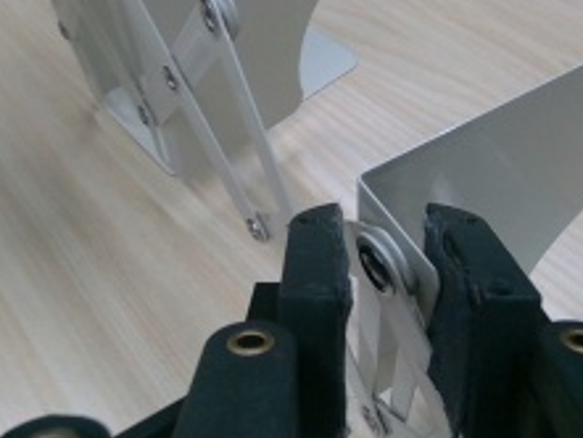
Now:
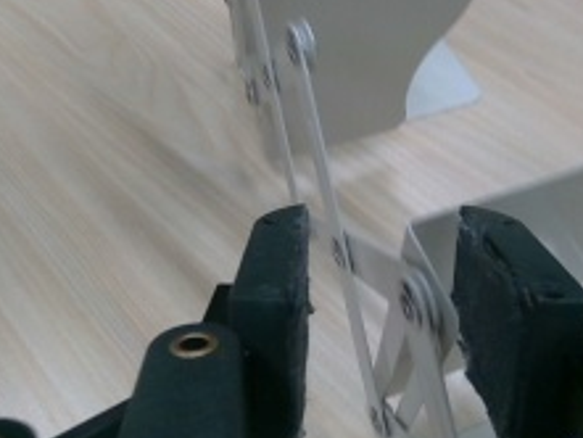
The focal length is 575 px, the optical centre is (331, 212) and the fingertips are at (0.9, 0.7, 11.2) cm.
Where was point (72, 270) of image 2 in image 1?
[77, 258]
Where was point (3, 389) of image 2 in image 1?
out of view
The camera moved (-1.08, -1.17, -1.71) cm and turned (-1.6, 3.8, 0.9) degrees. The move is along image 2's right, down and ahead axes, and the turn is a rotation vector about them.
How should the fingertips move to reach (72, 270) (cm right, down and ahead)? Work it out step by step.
Same point in image 1: (77, 258)
Lens distortion: small
Corrected for the turn = (77, 258) rotated by (1.6, -3.8, -0.9) degrees = (31, 248)
Parallax in x = 31 - 72 = -41 px
Pixels from centre = 31 - 331 = -300 px
Depth = (focal length · move right - pixels from centre · move ahead) / parallax = (575 · (-1.08) - (-300) · (-1.71)) / (-41) = (-621 - 513) / (-41) = -1134 / (-41) = 27.7 cm
Right of the camera = (x - centre x) · depth / focal length = (72 - 331) · 27.7 / 575 = -12.5 cm
Down from the camera = (y - centre y) · depth / focal length = (270 - 212) · 27.7 / 575 = 2.8 cm
From the fingertips = (right, down, depth) - fingertips = (-12.5, 2.8, 27.7) - (0.9, 0.7, 11.2) = (-13.4, 2.1, 16.5) cm
Between the fingers? no
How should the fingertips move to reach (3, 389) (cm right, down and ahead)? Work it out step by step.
Same point in image 1: out of view, so can't triangulate
Estimated depth ≈ 24.8 cm
Right of the camera ≈ -14.3 cm
Down from the camera ≈ 7.7 cm
From the fingertips = (right, down, depth) - fingertips = (-14.3, 7.7, 24.8) - (0.9, 0.7, 11.2) = (-15.2, 7.0, 13.6) cm
Between the fingers? no
